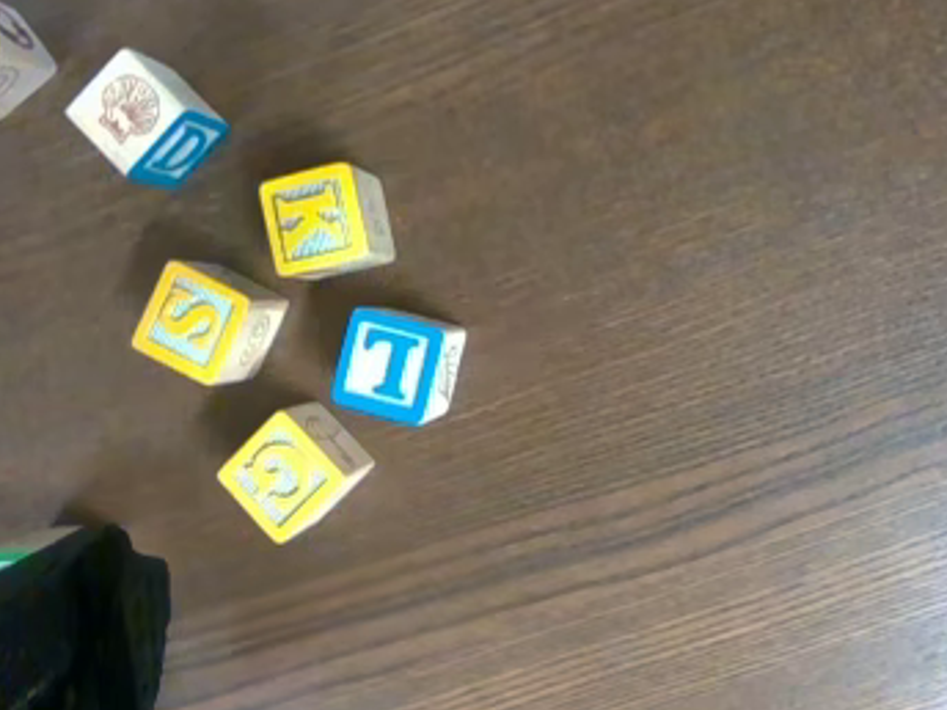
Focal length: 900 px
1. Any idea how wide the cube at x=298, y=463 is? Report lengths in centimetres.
The cube at x=298, y=463: about 4 centimetres.
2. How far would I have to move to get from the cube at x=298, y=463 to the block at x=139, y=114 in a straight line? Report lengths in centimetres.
Estimated: 12 centimetres.
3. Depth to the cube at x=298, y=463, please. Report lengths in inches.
I'd estimate 11 inches.
